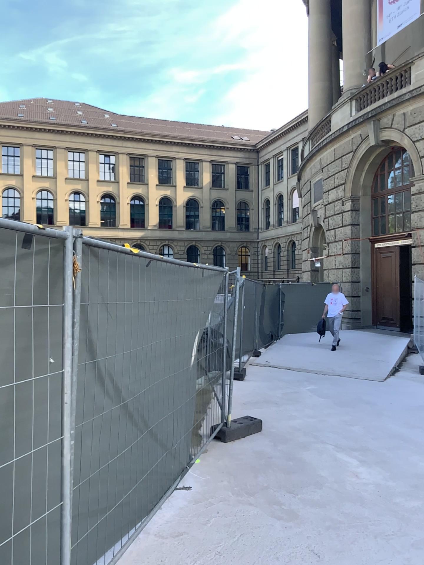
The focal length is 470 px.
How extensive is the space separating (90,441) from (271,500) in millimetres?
1752

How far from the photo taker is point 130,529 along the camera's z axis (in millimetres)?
3152

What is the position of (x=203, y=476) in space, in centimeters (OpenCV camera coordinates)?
(-7, 179, 421)

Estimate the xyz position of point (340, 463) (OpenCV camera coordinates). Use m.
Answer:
(1.27, 1.84, 4.64)

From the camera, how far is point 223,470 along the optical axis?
4.38 m

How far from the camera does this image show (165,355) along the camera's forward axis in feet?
13.2

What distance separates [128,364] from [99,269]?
100 centimetres

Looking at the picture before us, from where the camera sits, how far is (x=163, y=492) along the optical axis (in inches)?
148

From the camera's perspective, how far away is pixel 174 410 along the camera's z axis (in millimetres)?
4254

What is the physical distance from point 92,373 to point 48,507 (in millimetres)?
695

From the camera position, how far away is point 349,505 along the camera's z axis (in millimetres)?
3775

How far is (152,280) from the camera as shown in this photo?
347cm

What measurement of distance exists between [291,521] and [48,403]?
2140 mm

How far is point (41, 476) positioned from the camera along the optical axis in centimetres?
240

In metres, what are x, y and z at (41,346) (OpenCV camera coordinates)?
(-0.81, 0.33, 2.25)

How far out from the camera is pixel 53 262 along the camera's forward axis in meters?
2.14
